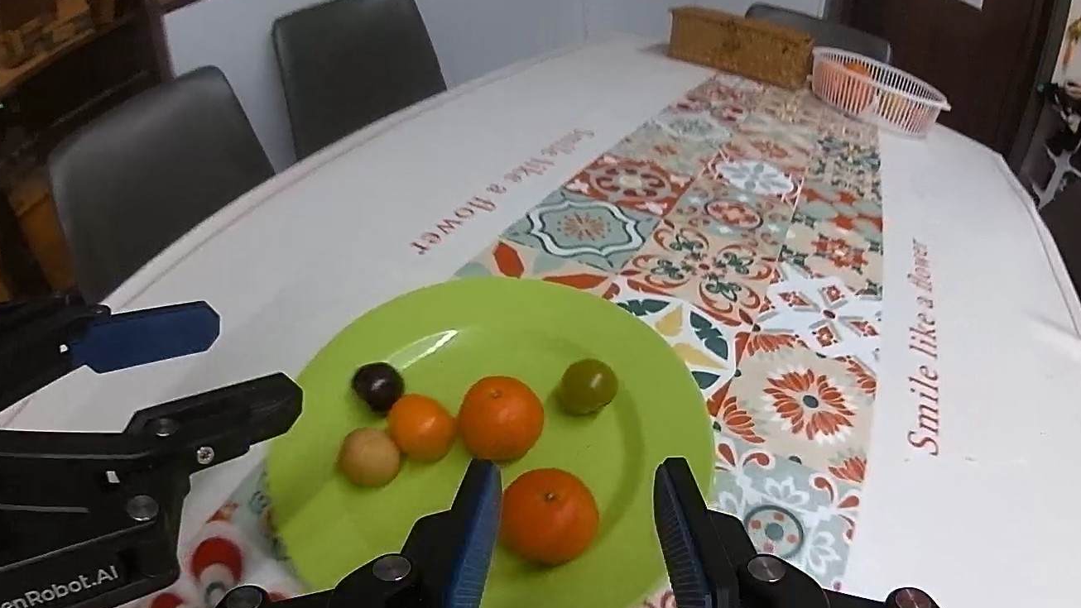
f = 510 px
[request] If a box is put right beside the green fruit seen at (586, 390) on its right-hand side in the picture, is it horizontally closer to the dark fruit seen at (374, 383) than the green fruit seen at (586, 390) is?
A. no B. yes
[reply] A
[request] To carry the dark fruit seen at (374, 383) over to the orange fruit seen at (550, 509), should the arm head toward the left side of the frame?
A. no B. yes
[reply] A
